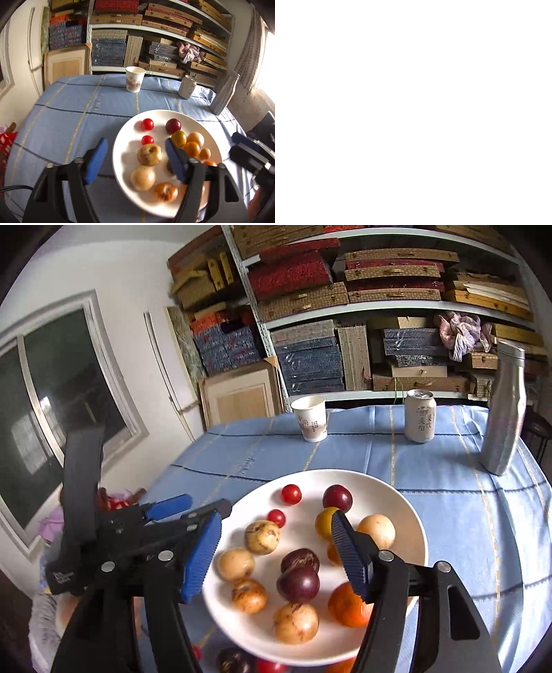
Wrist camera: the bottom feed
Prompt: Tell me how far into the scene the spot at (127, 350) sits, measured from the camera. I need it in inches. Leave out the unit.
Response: 38.6

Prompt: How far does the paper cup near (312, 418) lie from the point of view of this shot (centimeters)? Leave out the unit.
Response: 41.7

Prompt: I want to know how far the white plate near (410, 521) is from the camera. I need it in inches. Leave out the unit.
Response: 7.8

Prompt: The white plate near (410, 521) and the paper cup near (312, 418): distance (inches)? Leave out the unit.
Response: 11.0

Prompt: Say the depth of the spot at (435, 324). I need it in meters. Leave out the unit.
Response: 0.779

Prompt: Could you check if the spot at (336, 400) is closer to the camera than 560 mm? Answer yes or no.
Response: no

